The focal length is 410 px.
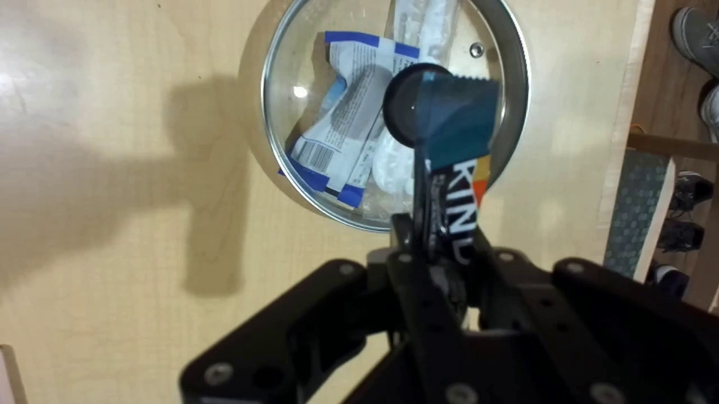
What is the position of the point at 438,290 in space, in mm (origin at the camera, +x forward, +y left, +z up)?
(103, -19, -22)

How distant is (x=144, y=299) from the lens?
34.5 cm

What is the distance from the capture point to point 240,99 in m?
0.316

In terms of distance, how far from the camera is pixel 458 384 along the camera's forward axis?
0.071 m

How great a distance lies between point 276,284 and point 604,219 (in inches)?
12.76

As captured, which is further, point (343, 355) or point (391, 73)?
point (391, 73)

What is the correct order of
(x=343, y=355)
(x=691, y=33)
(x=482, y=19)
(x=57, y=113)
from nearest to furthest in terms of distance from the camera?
(x=343, y=355)
(x=57, y=113)
(x=482, y=19)
(x=691, y=33)

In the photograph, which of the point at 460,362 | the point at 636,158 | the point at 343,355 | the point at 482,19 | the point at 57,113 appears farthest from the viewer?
the point at 636,158

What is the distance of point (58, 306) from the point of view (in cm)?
33.3

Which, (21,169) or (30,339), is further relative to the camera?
(30,339)

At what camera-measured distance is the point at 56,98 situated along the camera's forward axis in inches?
11.53

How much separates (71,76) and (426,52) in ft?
0.847

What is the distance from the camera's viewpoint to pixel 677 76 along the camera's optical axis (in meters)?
1.292

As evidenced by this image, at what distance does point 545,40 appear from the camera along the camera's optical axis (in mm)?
349

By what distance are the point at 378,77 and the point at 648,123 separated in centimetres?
136.1

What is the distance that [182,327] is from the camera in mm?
358

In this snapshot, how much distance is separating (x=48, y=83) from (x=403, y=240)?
29.2 centimetres

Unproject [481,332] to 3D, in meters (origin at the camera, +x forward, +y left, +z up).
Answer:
(0.099, -0.028, -0.031)

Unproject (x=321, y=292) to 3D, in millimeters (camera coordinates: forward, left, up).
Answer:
(109, 11, -24)

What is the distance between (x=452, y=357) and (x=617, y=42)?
0.390 m

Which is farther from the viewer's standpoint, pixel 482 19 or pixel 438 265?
pixel 482 19

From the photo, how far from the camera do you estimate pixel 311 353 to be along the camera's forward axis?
10.2 centimetres

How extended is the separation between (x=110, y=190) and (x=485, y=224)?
1.043ft
